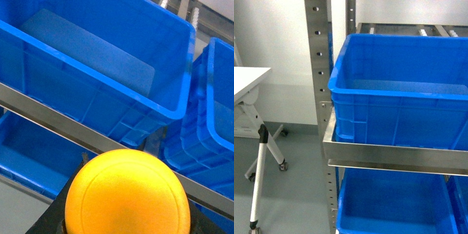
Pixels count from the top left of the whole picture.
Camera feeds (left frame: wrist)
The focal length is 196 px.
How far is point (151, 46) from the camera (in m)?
0.54
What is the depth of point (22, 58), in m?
0.32
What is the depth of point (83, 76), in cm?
29.5
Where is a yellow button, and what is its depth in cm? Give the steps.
Position in the image: (128, 192)
Edges: (68, 191), (184, 191)
Apparent size = 184 - 68 = 116 px
Actual size ≈ 4.0 cm
Distance = focal length · actual size / apparent size = 196 · 4.0 / 116 = 6.8 cm
